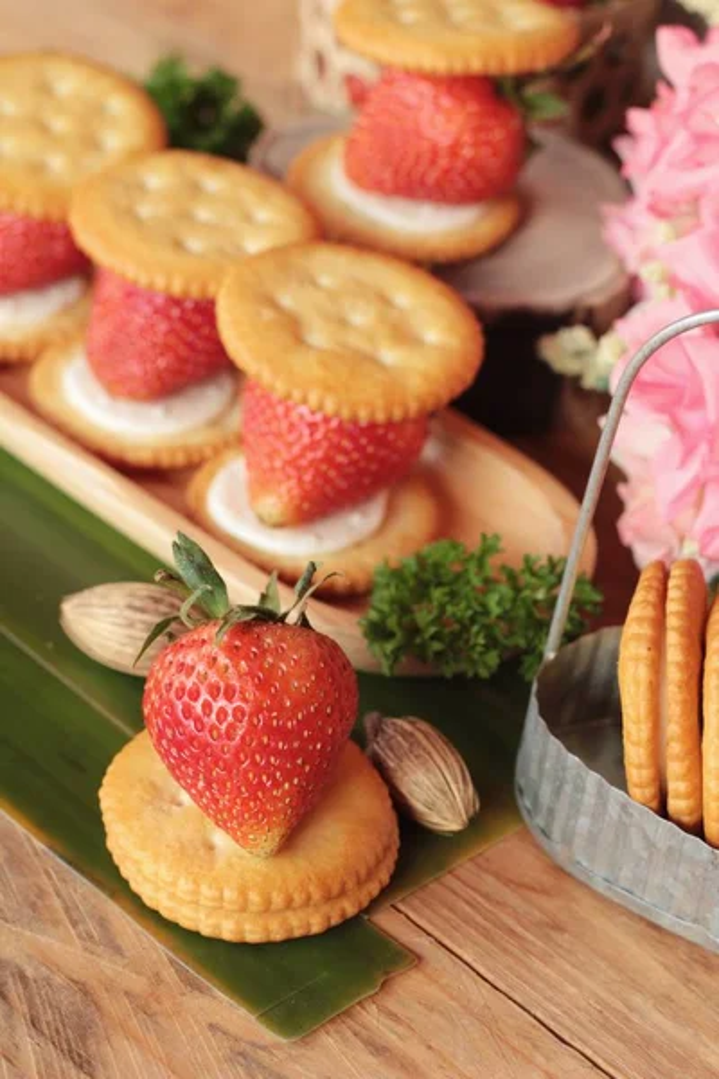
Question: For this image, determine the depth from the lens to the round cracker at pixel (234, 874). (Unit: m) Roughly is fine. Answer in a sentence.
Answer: From where the picture was taken, the round cracker at pixel (234, 874) is about 0.41 metres away.

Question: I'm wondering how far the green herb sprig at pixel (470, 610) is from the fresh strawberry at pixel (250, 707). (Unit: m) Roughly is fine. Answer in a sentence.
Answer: The actual distance between the fresh strawberry at pixel (250, 707) and the green herb sprig at pixel (470, 610) is close to 0.07 metres.

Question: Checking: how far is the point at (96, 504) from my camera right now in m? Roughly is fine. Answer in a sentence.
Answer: The point at (96, 504) lies at roughly 0.50 metres from the camera.

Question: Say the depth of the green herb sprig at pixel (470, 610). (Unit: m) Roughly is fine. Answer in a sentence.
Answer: From the viewpoint of this photo, the green herb sprig at pixel (470, 610) is 0.46 metres away.

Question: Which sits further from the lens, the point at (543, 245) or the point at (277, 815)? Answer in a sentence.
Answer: Between the point at (277, 815) and the point at (543, 245), the one lying at greater depth is the point at (543, 245).

